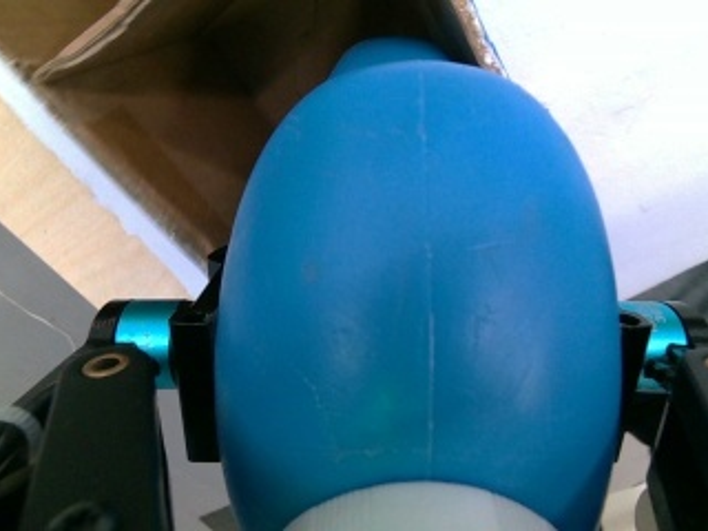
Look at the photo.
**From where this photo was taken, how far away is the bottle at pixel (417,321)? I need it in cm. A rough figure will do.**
6

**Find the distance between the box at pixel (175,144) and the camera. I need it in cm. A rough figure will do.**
17

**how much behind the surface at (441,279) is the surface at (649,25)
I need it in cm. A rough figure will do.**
19

